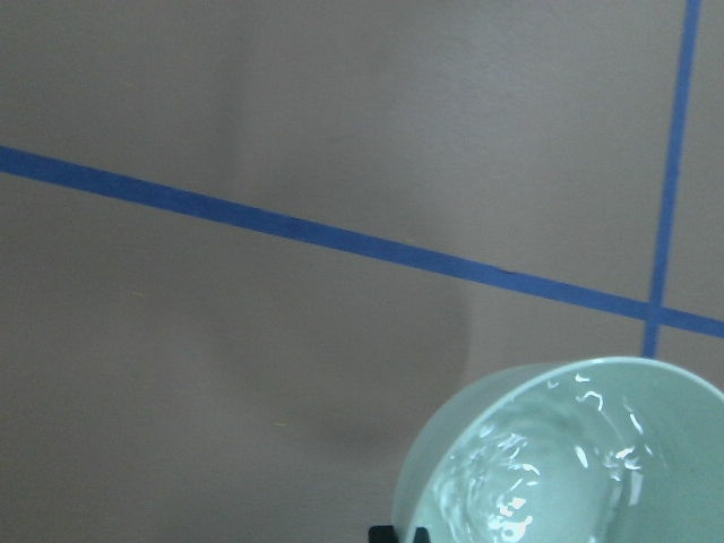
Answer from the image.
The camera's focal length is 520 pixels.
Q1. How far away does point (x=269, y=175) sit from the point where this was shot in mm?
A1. roughly 232 millimeters

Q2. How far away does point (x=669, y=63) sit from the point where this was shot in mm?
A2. roughly 290 millimeters

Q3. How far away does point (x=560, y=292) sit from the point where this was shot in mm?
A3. roughly 273 millimeters

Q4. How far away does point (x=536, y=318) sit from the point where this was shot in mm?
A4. roughly 269 millimeters

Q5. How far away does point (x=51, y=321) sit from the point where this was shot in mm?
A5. roughly 210 millimeters

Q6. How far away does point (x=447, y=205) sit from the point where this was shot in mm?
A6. roughly 255 millimeters

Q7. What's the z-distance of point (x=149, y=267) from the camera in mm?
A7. roughly 219 millimeters

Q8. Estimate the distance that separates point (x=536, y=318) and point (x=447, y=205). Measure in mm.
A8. roughly 75 millimeters

